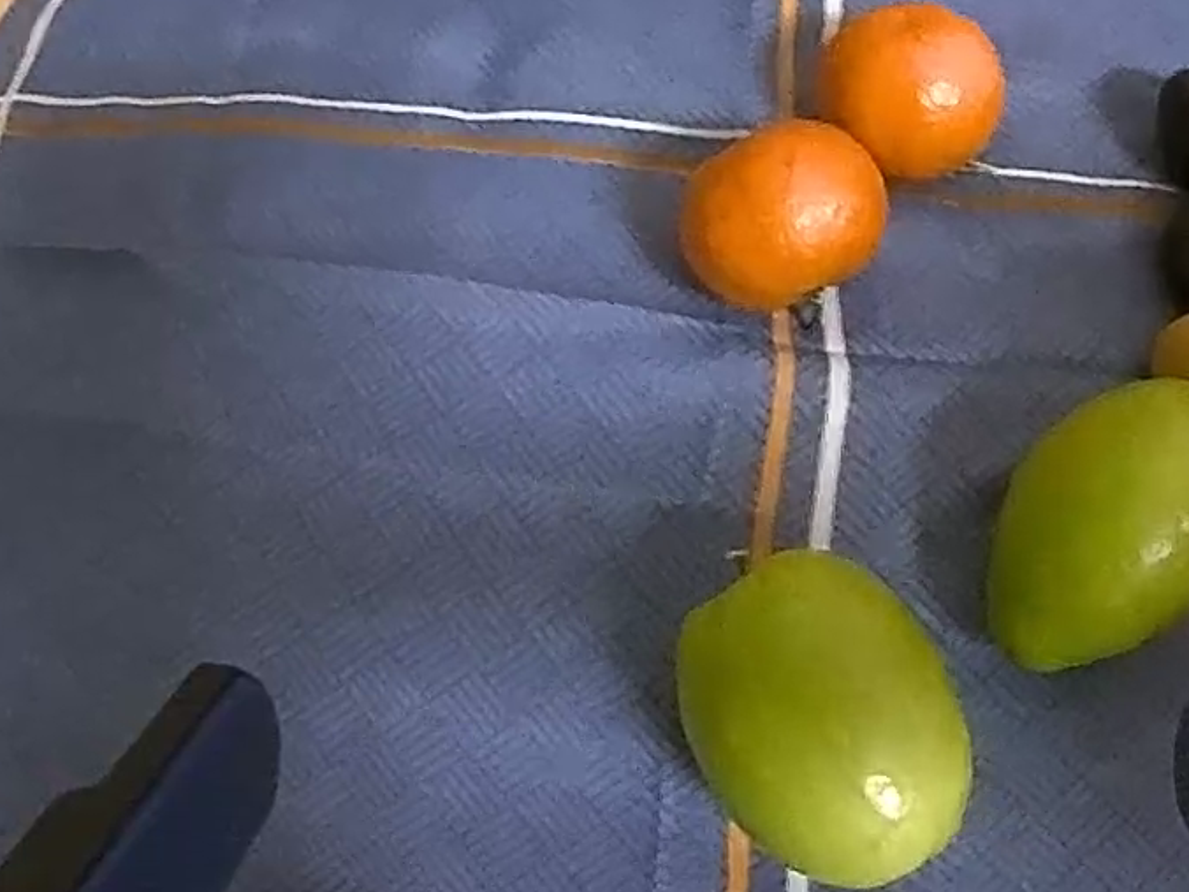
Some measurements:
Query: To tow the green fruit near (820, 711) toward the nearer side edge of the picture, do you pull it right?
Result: yes
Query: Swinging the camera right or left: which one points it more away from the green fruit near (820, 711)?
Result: left
